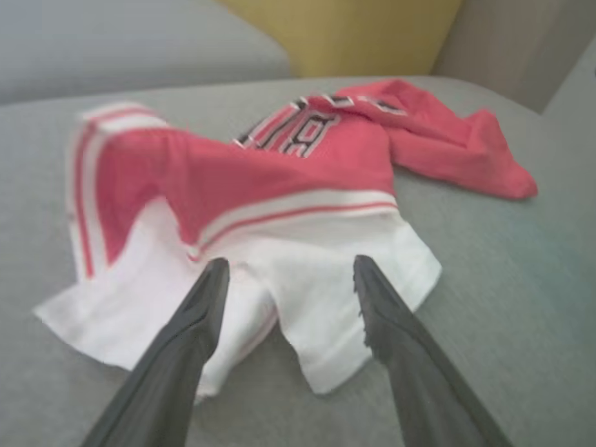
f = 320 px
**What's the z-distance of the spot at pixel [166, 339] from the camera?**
2.8 inches

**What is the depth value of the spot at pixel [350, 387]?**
6.2 inches

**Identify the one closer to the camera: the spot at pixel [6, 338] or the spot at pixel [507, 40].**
the spot at pixel [6, 338]

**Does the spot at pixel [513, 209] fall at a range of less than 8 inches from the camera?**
no

